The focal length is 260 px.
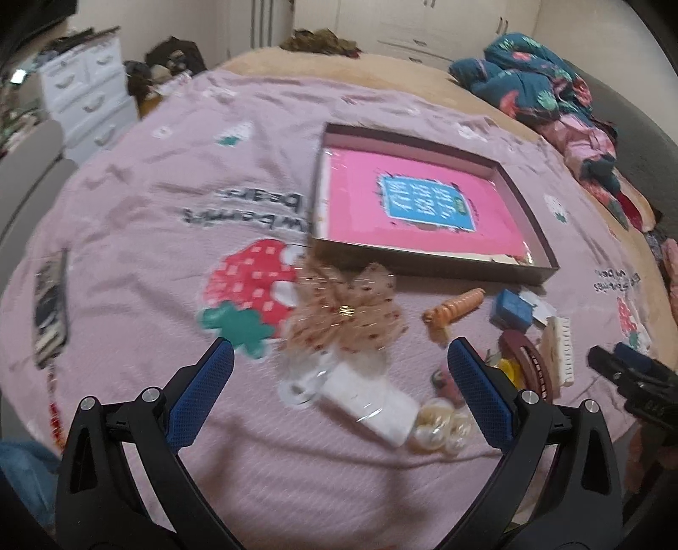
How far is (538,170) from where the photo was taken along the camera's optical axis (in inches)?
17.53

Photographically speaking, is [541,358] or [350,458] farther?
[541,358]

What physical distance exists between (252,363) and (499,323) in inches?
8.92

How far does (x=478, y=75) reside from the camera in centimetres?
88.4

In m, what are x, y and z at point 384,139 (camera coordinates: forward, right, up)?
(0.348, 0.067, 0.193)

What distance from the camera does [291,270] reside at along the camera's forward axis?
0.229 meters

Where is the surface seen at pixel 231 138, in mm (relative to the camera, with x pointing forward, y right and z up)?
(328, -158, 195)

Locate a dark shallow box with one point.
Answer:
[546, 264]

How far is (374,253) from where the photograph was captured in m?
0.212

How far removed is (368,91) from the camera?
1.674 ft

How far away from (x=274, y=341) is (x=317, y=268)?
6.8 cm

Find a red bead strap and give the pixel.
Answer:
(55, 416)

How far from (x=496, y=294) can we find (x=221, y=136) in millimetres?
426

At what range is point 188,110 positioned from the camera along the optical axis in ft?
1.253

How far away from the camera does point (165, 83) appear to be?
3.210 ft

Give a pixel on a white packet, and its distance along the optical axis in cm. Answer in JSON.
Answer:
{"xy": [368, 401], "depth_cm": 15.7}

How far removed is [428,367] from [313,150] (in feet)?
1.001

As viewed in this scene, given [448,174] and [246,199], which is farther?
[448,174]

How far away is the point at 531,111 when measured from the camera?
0.738 metres

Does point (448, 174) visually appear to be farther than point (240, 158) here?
Yes

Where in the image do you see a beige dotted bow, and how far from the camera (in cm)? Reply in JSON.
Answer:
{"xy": [345, 313], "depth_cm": 18.2}
